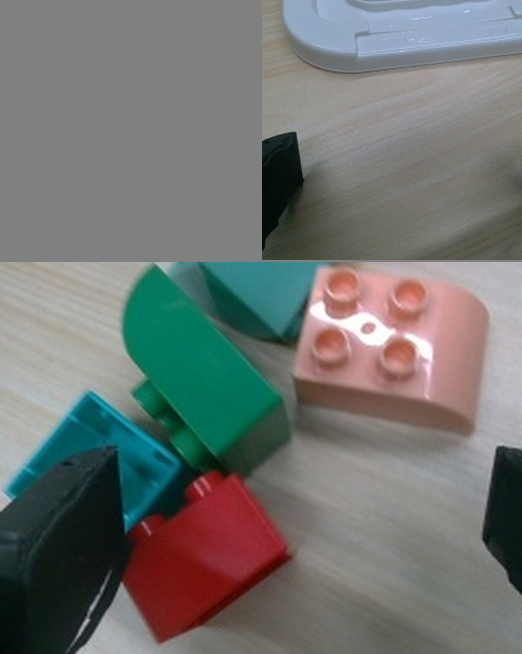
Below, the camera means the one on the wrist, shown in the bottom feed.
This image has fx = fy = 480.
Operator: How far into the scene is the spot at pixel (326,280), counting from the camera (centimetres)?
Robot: 11.5 centimetres.
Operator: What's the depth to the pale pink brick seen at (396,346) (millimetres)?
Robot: 110 millimetres.
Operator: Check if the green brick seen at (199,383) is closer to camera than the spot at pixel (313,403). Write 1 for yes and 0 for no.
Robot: 1
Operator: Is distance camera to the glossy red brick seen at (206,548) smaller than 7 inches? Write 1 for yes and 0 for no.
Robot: 1
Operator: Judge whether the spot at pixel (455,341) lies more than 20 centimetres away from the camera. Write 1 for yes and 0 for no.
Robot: 0
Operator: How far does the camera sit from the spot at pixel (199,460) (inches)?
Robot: 4.2 inches.
